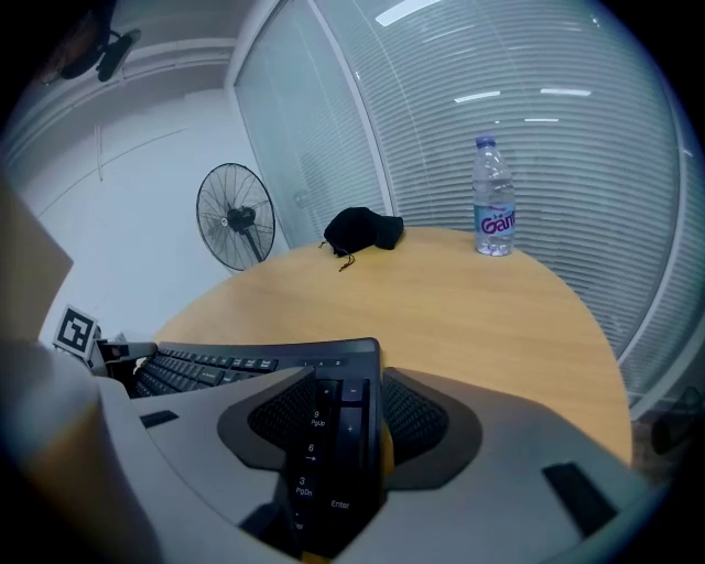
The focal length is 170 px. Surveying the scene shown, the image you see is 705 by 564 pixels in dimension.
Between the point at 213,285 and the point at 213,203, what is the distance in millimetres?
666

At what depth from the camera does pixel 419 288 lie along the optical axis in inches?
8.64

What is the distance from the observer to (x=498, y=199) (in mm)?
183

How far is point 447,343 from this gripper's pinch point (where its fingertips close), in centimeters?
9.6

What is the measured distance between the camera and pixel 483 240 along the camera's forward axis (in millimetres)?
231

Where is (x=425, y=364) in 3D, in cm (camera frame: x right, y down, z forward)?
(6.1, 6.9, 12.4)

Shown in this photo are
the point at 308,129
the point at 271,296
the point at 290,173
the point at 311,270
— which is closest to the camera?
the point at 271,296

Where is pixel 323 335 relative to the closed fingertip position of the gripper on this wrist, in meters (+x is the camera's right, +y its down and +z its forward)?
(-0.028, 0.011, 0.084)

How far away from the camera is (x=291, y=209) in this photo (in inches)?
45.90

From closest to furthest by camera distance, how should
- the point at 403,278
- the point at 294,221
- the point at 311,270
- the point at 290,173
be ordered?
the point at 403,278 < the point at 311,270 < the point at 290,173 < the point at 294,221

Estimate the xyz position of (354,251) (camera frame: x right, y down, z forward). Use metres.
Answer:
(0.003, -0.078, 0.434)

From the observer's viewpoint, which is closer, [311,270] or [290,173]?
[311,270]

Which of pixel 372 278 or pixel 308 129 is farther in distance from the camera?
pixel 308 129

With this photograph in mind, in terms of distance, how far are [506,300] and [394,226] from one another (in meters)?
0.321

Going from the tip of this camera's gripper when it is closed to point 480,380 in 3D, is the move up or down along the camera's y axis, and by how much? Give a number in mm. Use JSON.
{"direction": "down", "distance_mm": 21}

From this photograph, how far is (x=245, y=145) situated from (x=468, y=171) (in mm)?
1649

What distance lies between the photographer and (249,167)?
111.8cm

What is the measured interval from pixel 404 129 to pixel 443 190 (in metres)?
0.262

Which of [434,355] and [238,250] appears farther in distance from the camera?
[238,250]

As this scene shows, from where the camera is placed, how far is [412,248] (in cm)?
34.9

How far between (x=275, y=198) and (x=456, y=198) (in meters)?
1.304

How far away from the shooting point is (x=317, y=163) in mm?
787

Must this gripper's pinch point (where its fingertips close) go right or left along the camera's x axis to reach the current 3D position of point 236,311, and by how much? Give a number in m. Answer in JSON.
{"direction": "left", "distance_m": 0.247}

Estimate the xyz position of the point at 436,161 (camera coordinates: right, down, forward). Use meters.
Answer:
(0.285, -0.410, 0.460)

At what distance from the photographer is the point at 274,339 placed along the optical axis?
0.203m

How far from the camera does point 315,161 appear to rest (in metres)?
0.787

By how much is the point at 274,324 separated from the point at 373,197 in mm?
676
